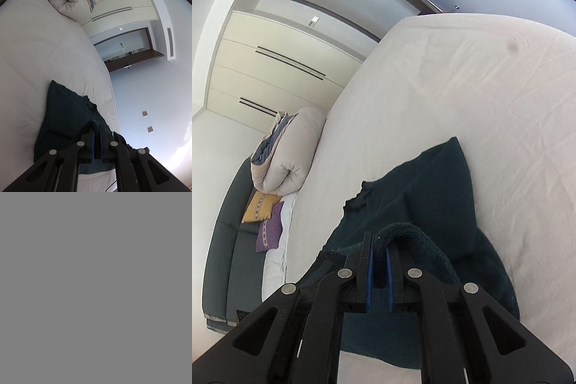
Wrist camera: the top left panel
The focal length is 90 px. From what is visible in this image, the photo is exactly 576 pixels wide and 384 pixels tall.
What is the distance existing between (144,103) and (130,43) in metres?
2.92

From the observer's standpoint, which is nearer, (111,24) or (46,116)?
(46,116)

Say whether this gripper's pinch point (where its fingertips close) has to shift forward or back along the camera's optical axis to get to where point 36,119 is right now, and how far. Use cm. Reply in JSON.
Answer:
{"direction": "forward", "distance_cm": 5.8}

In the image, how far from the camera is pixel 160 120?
1.27 meters

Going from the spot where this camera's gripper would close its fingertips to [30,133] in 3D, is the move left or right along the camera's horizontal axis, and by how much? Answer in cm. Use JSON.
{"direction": "left", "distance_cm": 15.0}

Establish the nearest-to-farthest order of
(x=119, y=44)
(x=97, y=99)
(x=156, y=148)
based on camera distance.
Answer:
(x=97, y=99) → (x=156, y=148) → (x=119, y=44)

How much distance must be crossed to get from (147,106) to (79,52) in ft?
5.04

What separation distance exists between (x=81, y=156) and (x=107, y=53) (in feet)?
13.11

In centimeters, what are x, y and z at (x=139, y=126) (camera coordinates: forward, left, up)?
(142.9, -78.2, -53.0)

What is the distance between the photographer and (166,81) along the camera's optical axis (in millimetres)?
1560

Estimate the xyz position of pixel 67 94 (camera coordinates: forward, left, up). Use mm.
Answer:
(328, 106, 7)

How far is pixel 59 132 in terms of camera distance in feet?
0.73

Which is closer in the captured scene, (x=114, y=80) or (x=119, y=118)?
(x=119, y=118)

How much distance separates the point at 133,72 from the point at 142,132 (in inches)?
59.09

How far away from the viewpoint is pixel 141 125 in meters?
1.42

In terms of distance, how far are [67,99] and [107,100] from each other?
545 mm

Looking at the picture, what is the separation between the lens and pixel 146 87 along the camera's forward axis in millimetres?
1761

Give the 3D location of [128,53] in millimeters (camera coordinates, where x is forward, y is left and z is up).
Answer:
(3689, -1459, 1993)

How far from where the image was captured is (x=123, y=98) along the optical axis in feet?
6.16

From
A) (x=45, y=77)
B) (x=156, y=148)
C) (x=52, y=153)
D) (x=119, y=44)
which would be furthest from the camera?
(x=119, y=44)

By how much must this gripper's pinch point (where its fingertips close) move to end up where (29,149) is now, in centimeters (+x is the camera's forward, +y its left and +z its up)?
(0.3, 14.7, -6.9)

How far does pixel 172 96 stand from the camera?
1341mm

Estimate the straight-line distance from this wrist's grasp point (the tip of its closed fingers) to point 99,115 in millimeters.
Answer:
395

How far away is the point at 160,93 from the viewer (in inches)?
60.11

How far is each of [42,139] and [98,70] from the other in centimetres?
84.6

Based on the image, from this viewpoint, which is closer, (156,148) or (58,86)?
(58,86)

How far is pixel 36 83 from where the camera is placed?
220mm
